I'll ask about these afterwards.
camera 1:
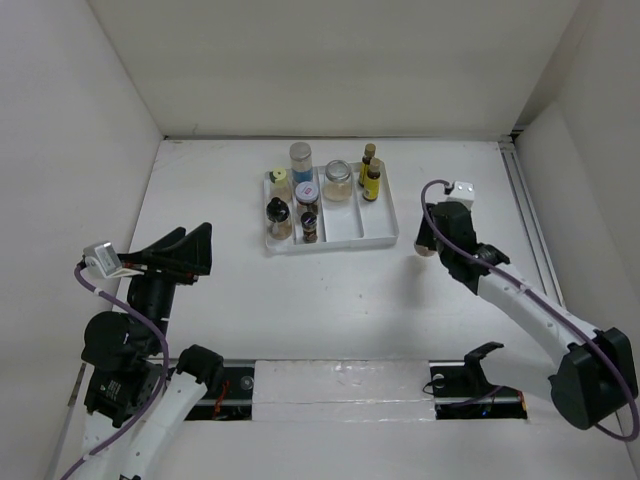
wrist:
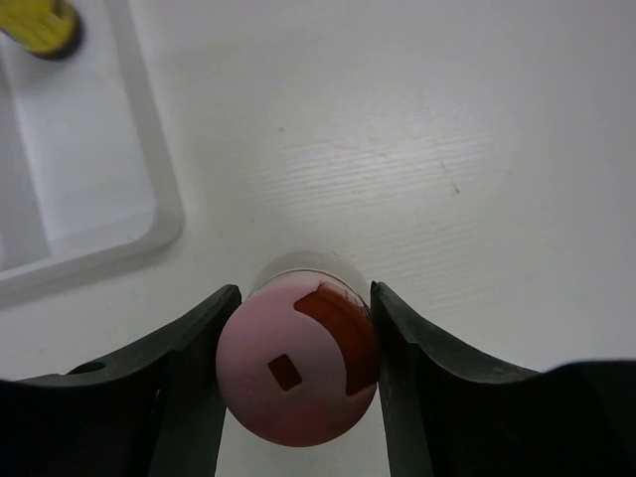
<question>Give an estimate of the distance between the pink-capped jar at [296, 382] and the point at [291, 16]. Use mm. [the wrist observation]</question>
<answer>252 mm</answer>
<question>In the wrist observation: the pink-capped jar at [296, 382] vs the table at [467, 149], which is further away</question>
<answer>the table</answer>
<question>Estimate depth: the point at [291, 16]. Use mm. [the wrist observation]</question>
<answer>269 mm</answer>
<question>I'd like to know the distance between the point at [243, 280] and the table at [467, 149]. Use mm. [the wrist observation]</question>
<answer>169 mm</answer>
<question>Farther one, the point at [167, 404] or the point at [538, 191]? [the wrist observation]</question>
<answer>the point at [538, 191]</answer>
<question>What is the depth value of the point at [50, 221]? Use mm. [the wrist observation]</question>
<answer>262 mm</answer>
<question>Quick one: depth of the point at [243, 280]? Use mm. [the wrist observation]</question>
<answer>255 mm</answer>
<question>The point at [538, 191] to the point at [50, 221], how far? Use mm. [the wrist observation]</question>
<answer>324 mm</answer>
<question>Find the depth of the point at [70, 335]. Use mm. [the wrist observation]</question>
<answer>257 mm</answer>
